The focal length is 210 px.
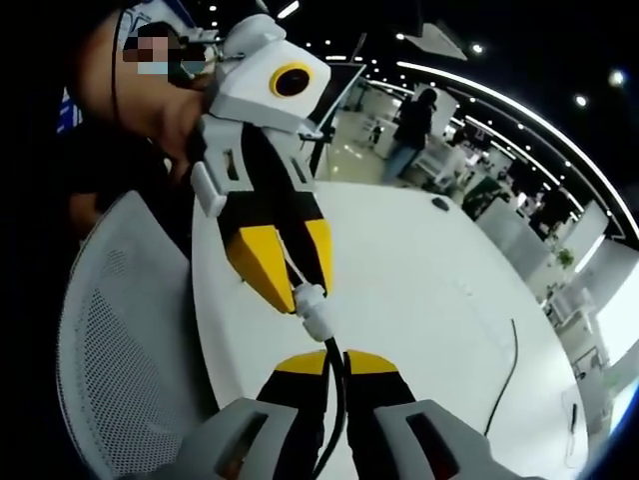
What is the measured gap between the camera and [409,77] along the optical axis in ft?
12.858

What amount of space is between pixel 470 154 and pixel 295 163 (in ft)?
11.567

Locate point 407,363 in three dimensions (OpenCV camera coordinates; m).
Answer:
(0.132, 0.192, 0.297)

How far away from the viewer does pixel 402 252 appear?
0.515 meters

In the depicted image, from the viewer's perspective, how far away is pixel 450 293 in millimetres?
460

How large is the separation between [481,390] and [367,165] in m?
3.372

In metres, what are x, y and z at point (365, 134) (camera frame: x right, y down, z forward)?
(0.766, -2.332, 3.853)

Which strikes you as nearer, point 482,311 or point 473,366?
point 473,366

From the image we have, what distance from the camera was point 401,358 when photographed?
30.1 cm

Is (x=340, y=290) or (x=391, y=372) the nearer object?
(x=391, y=372)

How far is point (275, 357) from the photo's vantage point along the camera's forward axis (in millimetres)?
251

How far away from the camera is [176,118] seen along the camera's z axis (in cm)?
9.5

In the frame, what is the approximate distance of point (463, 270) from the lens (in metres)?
0.559

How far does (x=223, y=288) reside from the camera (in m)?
0.298

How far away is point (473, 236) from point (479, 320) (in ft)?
1.741

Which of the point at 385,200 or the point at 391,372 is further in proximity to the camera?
the point at 385,200

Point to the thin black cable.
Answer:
(340,384)

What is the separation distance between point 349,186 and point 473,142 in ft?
9.812
